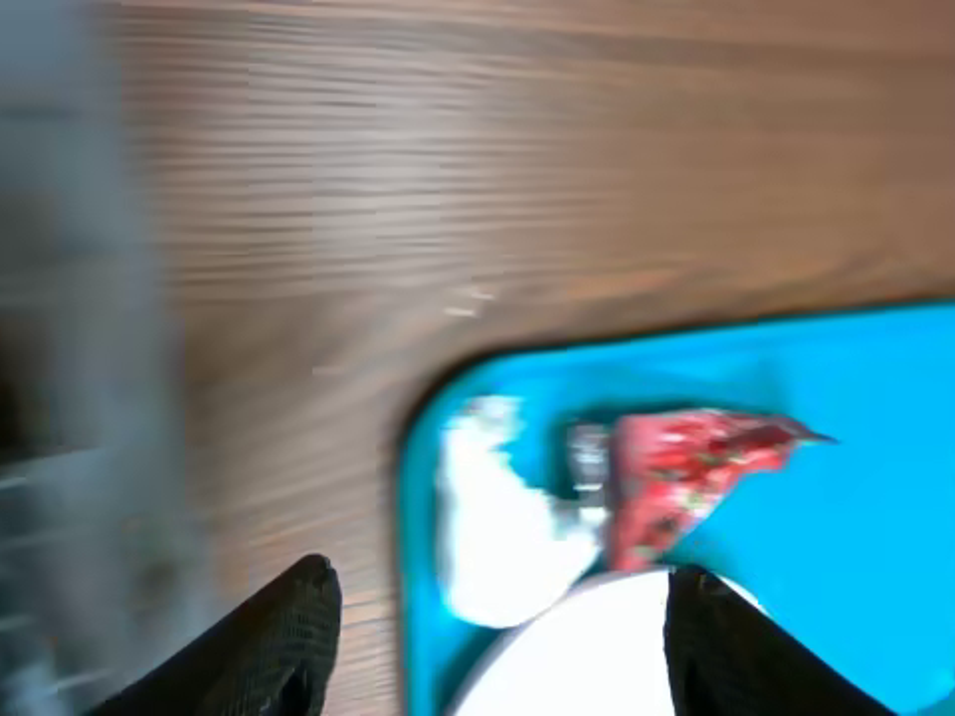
In gripper-forward terms, how far away is the teal tray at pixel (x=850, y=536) from the tips (centimeters)? Round it. Reply in plain English.
=> Roughly 21 cm.
Which side would I find the teal tray on relative to my fingers, left or right? Reply in plain English.
=> Should be right.
